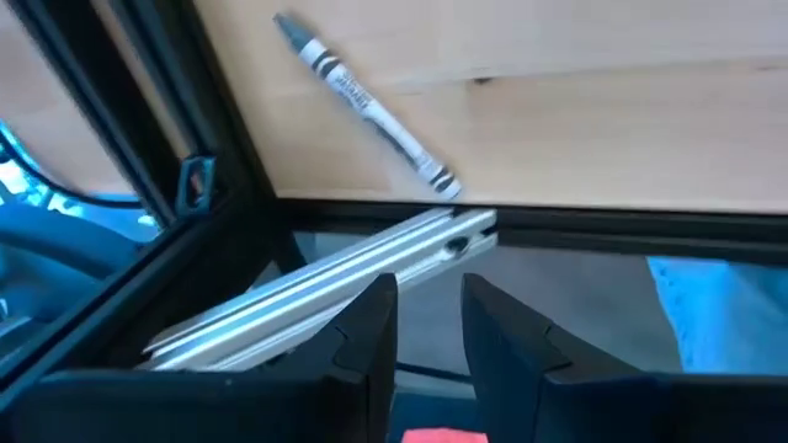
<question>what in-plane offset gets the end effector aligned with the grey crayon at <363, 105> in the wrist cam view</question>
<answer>The move is 0.023 metres to the left and 0.046 metres up.</answer>
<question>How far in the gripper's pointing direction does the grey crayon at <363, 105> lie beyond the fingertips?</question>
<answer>0.065 metres.</answer>
